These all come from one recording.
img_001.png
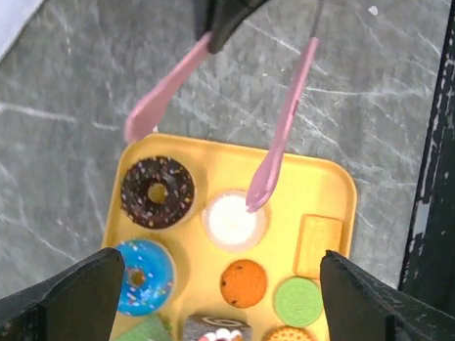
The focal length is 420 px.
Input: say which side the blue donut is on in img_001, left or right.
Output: left
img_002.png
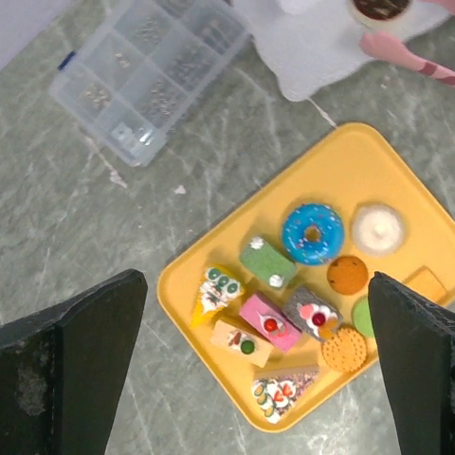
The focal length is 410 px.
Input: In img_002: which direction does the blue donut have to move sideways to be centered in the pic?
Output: left
